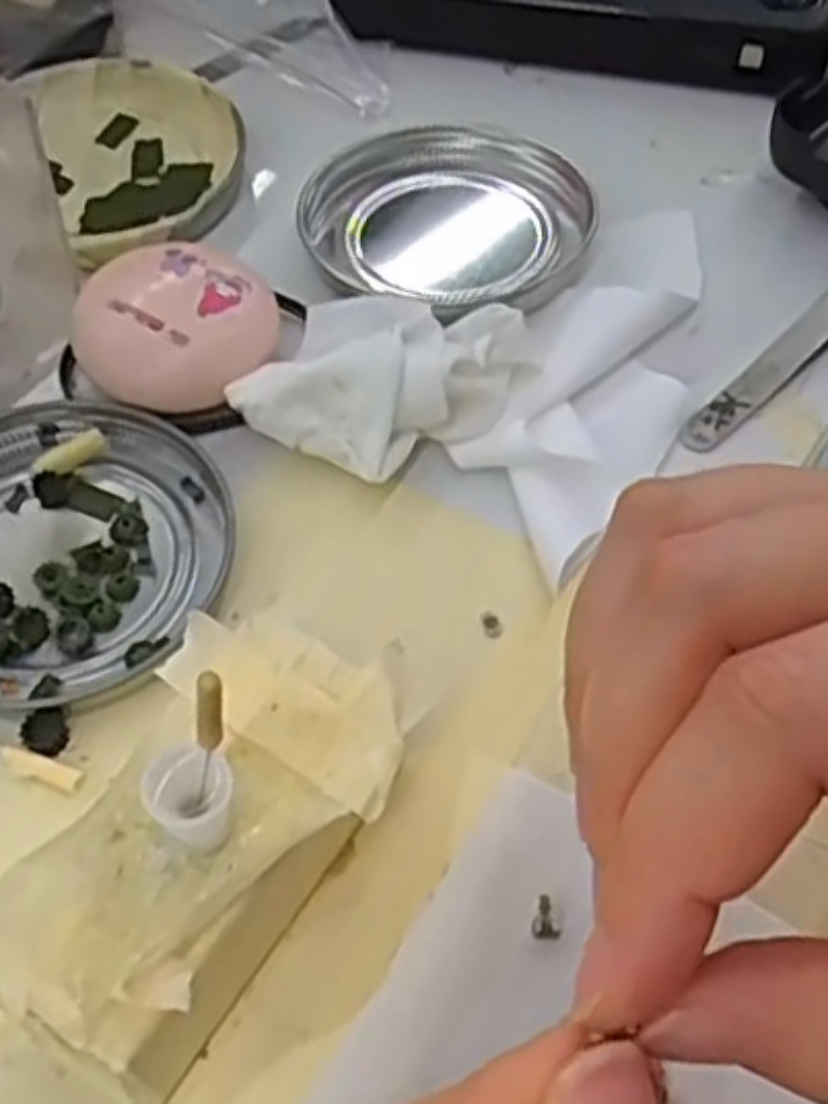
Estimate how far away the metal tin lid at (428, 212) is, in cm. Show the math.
Opposite edges: (297, 224), (596, 224)
Real size ≈ 8.1 cm
Size in pixels = 596 − 297 = 299 px
Focal length ≈ 1210 px
Distance = focal length × real size / size in pixels = 1210 × 8.1 / 299 = 32.8 cm
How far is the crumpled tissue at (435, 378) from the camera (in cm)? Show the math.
Opposite edges: (227, 393), (687, 393)
Real size ≈ 11.6 cm
Size in pixels = 687 − 227 = 460 px
Distance = focal length × real size / size in pixels = 1210 × 11.6 / 460 = 30.5 cm
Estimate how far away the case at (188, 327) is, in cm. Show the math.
Opposite edges: (70, 324), (281, 324)
Real size ≈ 5.2 cm
Size in pixels = 281 − 70 = 211 px
Distance = focal length × real size / size in pixels = 1210 × 5.2 / 211 = 29.8 cm
